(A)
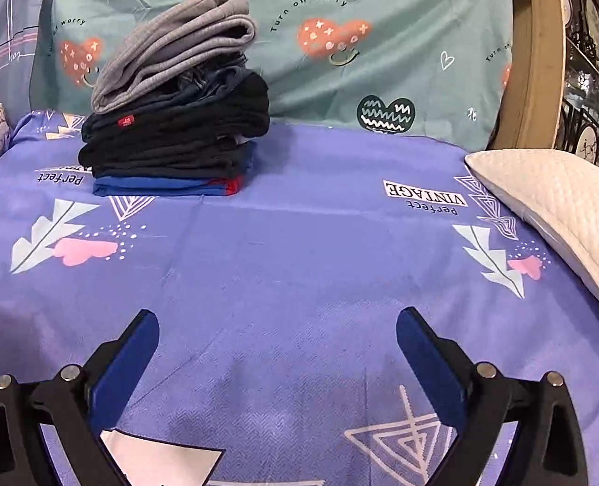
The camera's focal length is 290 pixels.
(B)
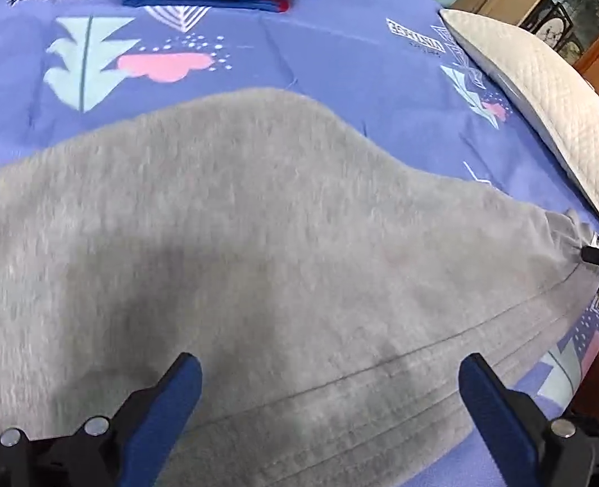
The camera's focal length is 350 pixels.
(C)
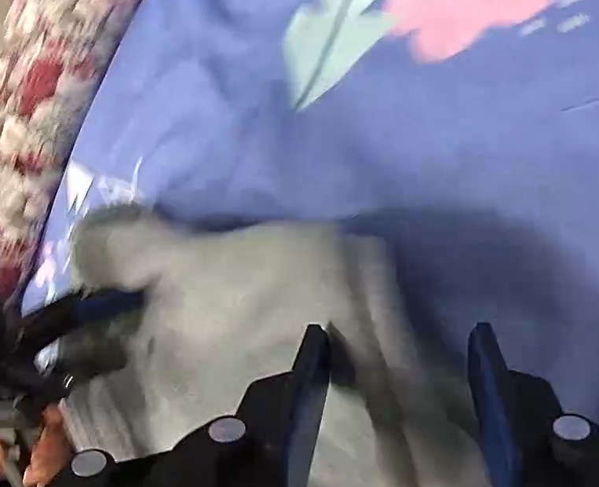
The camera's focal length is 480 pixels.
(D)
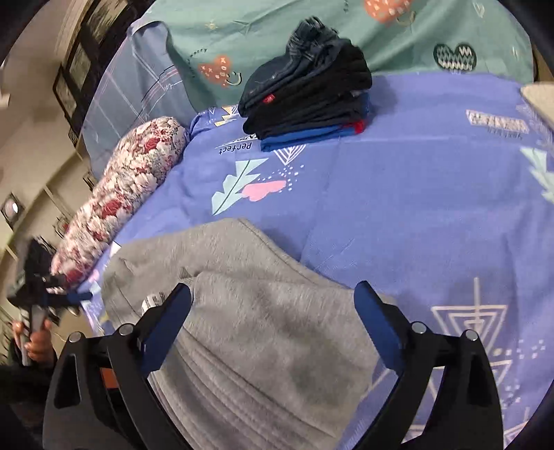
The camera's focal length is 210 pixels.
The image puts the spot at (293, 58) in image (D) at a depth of 281 mm.
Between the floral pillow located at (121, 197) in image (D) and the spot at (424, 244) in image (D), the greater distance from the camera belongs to the floral pillow located at (121, 197) in image (D).
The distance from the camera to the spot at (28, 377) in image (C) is 243 mm.
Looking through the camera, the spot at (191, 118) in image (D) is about 700 mm away.
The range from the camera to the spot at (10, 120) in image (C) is 542 mm.
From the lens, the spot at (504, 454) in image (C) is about 73 mm away.
